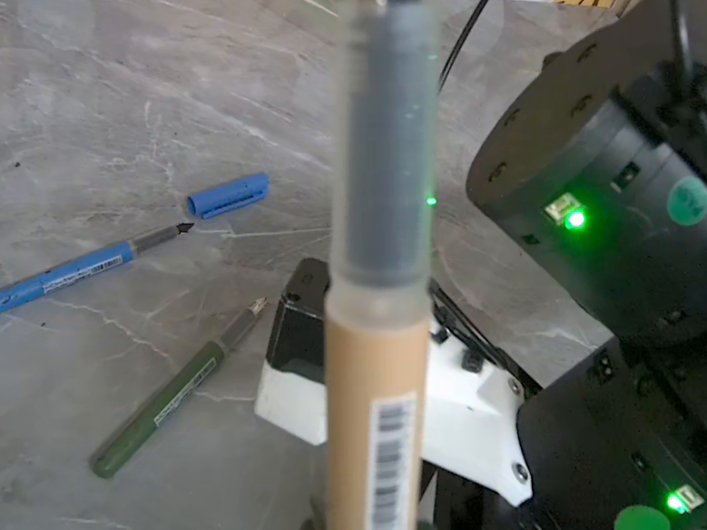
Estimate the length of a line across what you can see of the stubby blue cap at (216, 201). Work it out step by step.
Real size ≈ 5.7 cm
Edge pixels: (188, 211), (268, 183)
Size in the image = √((268 - 188)² + (211 - 183)²) = 85 px
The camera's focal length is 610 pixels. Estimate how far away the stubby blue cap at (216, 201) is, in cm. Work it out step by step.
Depth = focal length · real size / size in the image = 610 · 5.7 / 85 = 40.9 cm
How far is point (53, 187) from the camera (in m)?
0.375
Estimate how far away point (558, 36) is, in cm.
73.0
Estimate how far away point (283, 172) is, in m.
0.444
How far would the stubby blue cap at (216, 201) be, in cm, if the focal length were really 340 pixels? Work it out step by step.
Depth = focal length · real size / size in the image = 340 · 5.7 / 85 = 22.8 cm
